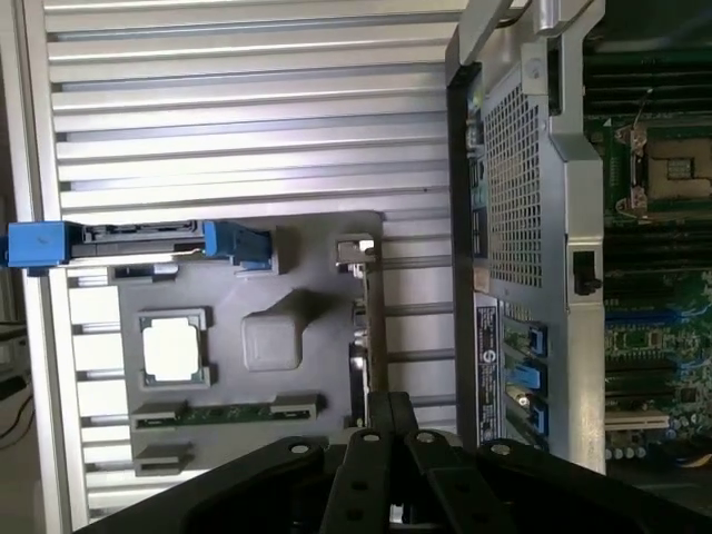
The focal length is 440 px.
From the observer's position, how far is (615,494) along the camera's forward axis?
0.08m

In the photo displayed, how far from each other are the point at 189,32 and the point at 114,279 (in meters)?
0.21

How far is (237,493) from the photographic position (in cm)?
8.6

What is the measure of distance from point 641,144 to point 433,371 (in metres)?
0.24

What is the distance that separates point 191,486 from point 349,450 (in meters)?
0.03

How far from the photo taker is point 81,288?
362 mm

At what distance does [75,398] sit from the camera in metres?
0.37

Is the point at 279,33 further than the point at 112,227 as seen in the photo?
Yes

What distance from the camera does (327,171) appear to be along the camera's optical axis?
36.1 cm

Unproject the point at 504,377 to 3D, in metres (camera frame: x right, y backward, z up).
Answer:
(0.118, -0.345, -0.083)

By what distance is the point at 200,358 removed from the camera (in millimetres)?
345

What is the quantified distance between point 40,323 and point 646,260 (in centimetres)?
49.5

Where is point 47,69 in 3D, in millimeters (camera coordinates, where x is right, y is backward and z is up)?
(-252, -354, 166)

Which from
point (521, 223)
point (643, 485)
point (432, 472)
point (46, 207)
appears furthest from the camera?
point (46, 207)

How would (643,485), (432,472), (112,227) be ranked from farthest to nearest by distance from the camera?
(643,485) > (112,227) > (432,472)

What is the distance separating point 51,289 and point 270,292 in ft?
0.60

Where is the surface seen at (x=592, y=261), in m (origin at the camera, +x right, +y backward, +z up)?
(0.106, -0.194, 0.005)

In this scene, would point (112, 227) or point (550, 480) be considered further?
point (112, 227)

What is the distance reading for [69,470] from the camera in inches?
14.60

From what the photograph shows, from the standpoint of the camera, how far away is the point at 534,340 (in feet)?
0.75

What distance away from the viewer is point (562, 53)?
0.670 ft

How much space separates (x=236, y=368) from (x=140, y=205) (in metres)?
0.16

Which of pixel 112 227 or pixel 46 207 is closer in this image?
pixel 112 227
